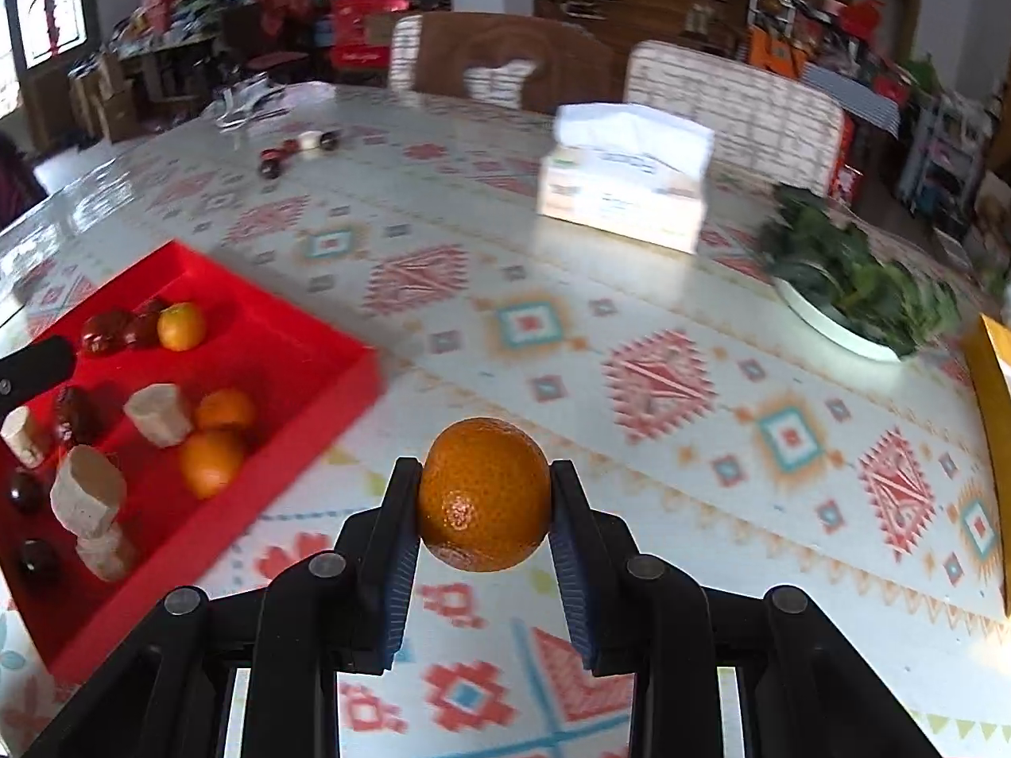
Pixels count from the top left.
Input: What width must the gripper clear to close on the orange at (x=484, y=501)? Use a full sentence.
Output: Edge to edge, the orange at (x=484, y=501) spans 2.9 cm.
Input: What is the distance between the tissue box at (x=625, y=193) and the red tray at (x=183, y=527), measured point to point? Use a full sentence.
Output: distance from the tissue box at (x=625, y=193) to the red tray at (x=183, y=527) is roughly 37.8 cm
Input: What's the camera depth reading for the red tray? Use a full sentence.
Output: The distance from the camera to the red tray is 16.8 cm.
